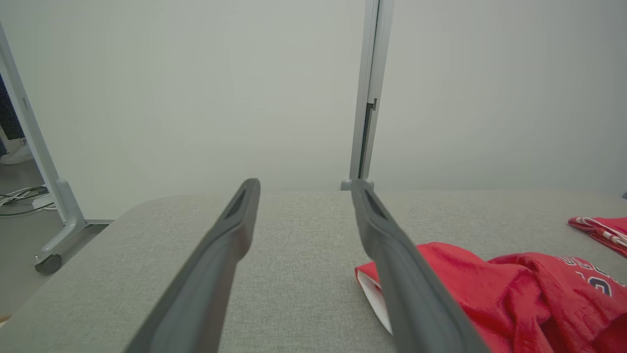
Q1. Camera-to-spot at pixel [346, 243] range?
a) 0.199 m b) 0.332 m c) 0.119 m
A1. b

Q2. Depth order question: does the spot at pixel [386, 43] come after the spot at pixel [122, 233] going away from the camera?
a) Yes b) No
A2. a

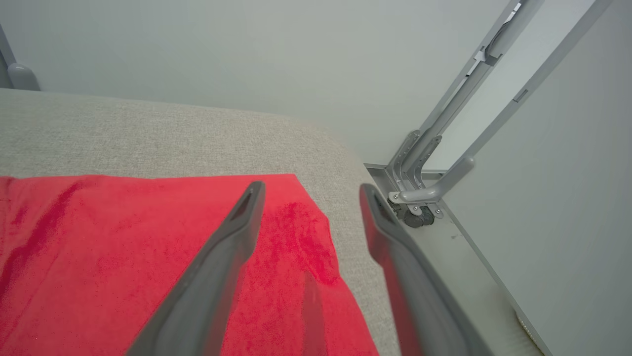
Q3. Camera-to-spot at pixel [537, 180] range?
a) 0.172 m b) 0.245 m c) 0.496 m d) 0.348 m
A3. c

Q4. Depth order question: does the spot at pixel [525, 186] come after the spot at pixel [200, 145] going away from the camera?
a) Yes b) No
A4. a

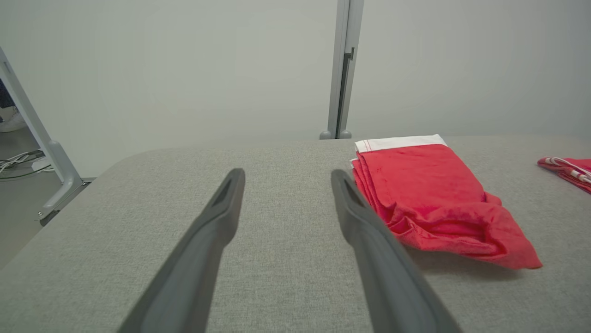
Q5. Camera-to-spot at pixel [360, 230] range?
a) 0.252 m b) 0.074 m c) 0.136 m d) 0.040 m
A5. b

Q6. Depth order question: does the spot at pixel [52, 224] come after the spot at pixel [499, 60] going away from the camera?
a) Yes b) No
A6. b

